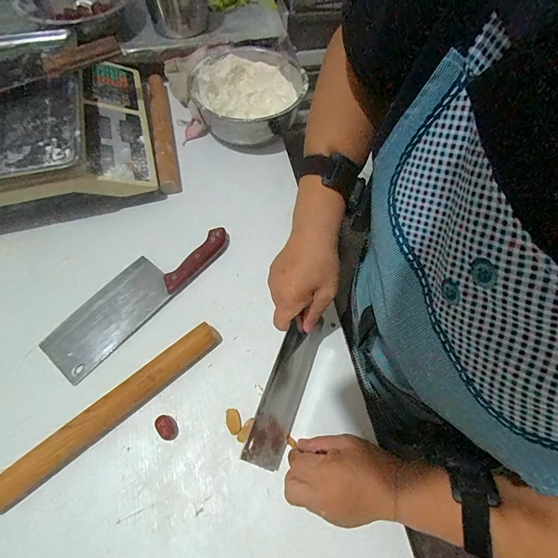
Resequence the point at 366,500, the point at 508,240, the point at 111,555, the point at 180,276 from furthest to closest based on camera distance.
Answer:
the point at 180,276 → the point at 111,555 → the point at 366,500 → the point at 508,240

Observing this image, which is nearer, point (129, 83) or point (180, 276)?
point (180, 276)

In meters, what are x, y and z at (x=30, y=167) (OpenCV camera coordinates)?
(-0.330, -0.148, 0.452)

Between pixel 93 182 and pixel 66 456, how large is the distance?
14.22 inches

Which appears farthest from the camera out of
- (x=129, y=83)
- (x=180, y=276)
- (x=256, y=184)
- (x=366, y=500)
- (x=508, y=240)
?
(x=129, y=83)

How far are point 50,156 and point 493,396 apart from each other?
57.2 centimetres

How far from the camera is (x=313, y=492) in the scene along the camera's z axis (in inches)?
12.91

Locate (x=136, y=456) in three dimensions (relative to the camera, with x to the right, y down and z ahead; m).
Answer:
(-0.164, 0.204, 0.392)

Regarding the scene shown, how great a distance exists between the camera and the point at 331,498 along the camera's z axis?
32.4 centimetres

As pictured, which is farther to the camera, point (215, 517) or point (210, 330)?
point (210, 330)

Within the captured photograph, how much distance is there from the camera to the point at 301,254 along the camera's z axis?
0.367 m

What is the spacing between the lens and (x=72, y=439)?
14.71 inches

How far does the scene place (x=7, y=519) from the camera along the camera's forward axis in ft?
1.188

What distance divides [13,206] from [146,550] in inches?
18.93

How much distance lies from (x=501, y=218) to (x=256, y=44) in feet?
2.213

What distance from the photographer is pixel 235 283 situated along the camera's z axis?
499 mm

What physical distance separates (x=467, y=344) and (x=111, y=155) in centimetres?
54.8

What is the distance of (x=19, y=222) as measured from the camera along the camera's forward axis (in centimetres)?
52.3

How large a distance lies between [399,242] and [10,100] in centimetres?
59.8

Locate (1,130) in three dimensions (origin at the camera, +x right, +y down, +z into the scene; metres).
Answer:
(-0.393, -0.210, 0.484)

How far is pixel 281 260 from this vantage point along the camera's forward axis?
38.9 cm

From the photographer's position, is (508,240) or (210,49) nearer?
(508,240)

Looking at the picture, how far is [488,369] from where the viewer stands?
8.34 inches
